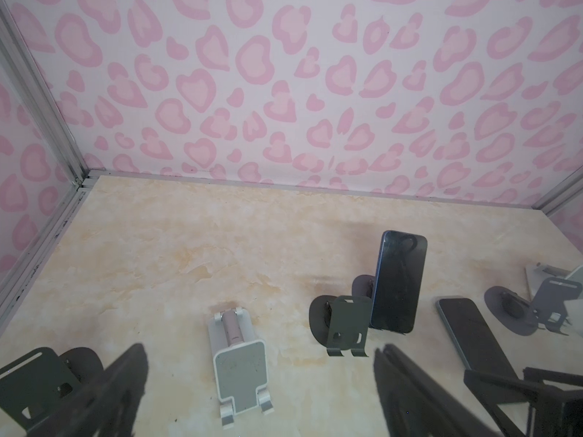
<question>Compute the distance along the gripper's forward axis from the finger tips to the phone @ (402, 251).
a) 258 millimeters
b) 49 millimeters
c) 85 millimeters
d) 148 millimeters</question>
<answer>a</answer>
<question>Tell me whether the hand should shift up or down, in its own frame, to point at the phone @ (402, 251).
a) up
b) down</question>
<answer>b</answer>
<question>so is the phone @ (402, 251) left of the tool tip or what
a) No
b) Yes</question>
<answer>a</answer>
